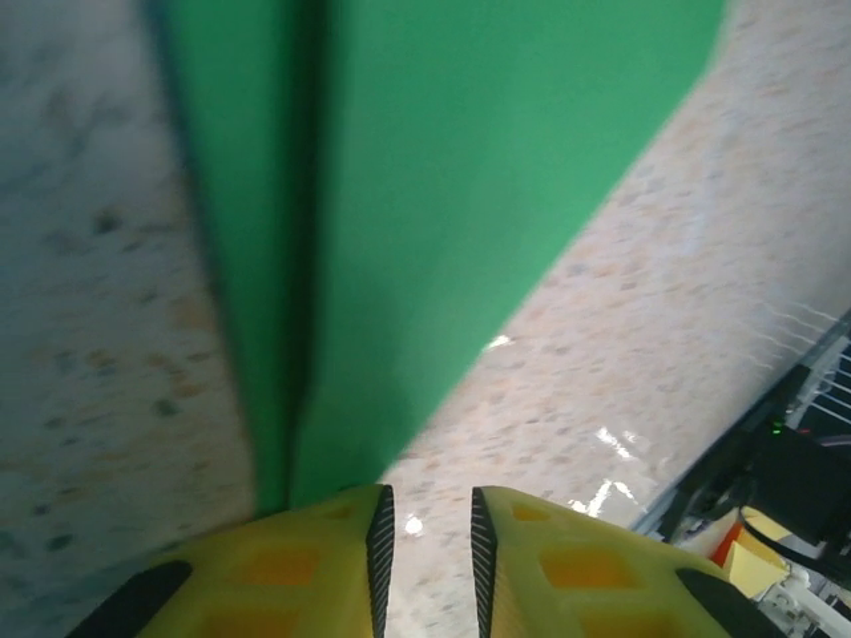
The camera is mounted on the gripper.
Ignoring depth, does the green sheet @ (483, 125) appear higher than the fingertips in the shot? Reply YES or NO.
YES
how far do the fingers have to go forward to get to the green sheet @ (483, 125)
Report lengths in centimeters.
0.9 centimeters
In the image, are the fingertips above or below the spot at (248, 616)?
above
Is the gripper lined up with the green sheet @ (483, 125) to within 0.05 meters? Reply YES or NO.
NO
